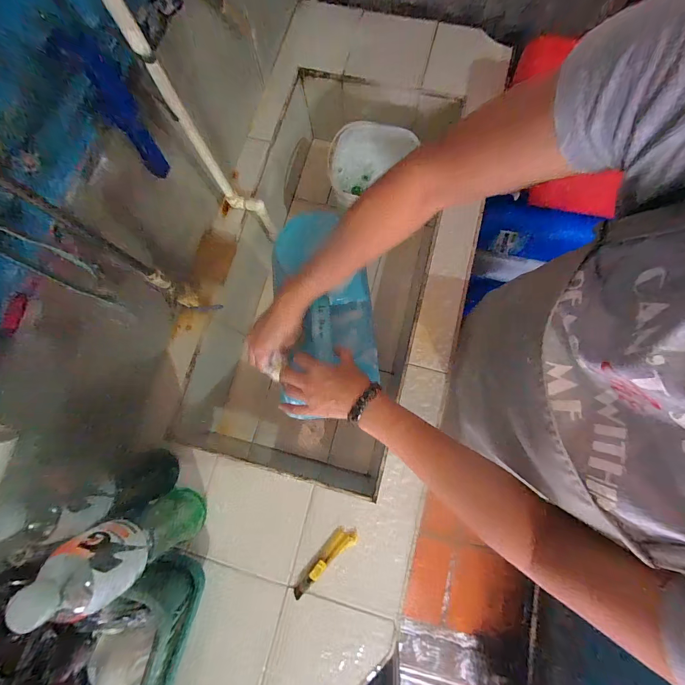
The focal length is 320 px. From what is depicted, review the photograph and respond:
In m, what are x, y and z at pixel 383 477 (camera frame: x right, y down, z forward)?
(0.079, 0.260, 0.614)

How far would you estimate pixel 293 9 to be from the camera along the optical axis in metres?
0.870

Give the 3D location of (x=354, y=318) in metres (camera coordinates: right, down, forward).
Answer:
(0.020, -0.040, 0.535)

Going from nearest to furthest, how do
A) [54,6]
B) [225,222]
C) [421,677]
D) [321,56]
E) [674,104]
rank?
[674,104]
[54,6]
[225,222]
[321,56]
[421,677]

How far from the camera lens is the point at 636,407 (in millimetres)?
207

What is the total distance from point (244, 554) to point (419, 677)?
45.33 inches

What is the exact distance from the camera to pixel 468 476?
0.351 m

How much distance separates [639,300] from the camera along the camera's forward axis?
0.194 meters

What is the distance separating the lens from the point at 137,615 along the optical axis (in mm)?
463

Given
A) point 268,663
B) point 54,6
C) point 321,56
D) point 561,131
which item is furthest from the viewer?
point 321,56

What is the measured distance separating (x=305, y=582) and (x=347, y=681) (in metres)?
0.167

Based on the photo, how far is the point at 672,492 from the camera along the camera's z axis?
186 millimetres

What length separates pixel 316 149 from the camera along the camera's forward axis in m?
1.024

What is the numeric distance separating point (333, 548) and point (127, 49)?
2.628ft

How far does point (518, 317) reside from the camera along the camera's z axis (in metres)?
0.639

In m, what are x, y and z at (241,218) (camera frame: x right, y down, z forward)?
(-0.237, -0.292, 0.753)

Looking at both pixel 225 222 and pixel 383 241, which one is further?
pixel 225 222

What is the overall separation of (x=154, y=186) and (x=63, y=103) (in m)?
0.155

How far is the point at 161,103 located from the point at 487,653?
5.961 feet

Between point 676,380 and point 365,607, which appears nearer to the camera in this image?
point 676,380

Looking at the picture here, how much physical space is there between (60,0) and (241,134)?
547mm

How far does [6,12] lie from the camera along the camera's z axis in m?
0.318

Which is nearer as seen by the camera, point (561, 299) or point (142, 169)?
point (561, 299)
